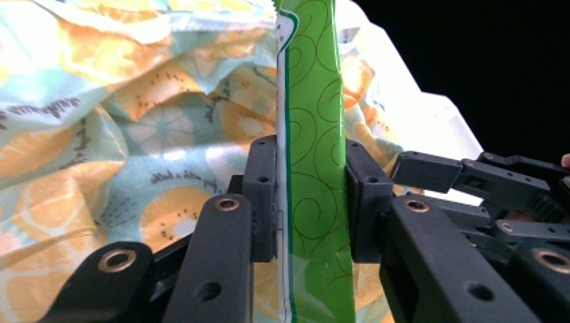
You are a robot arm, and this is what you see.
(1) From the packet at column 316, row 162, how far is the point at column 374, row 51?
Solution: About 18.8 inches
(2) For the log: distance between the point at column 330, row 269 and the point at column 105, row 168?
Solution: About 3.8 inches
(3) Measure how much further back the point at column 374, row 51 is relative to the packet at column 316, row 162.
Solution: About 16.2 inches
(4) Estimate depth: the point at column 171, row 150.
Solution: About 7.1 inches
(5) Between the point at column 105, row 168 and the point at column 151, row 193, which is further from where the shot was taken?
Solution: The point at column 151, row 193
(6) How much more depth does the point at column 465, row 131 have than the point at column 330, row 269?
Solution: About 15.6 inches
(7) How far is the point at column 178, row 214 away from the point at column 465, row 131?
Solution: About 19.2 inches
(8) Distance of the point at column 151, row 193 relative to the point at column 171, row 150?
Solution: About 1.2 inches
